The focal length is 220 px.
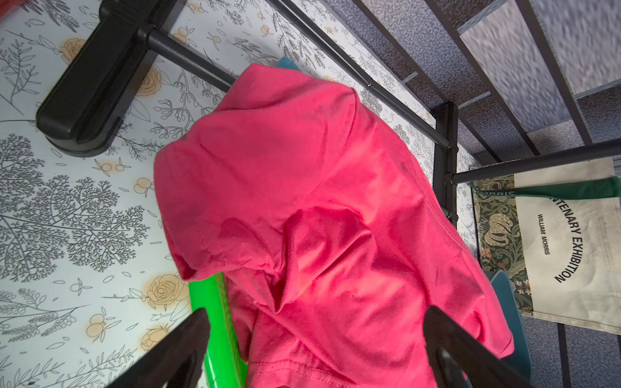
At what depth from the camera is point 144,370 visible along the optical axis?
0.216 ft

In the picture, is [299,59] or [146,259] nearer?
[146,259]

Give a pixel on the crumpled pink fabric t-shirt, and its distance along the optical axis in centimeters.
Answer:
(320, 201), 22.2 centimeters

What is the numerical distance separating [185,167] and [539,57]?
623 millimetres

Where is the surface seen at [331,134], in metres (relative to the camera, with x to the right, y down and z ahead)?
(0.017, -0.050, 0.201)

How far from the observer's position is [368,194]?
0.240 m

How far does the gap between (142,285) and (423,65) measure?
23.59 inches

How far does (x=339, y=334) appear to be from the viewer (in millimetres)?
207

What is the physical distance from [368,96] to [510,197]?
425 millimetres

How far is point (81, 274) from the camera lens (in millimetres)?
182

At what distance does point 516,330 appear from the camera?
49.0 centimetres

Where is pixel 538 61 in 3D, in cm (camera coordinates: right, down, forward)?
(43.4, -23.8, 42.0)

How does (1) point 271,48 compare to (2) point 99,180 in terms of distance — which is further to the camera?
(1) point 271,48

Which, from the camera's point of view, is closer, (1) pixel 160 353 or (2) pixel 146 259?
(1) pixel 160 353

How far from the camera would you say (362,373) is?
0.193 metres

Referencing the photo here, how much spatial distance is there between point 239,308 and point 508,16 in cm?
58.2

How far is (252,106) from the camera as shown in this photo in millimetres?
167

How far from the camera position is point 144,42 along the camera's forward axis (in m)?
0.204
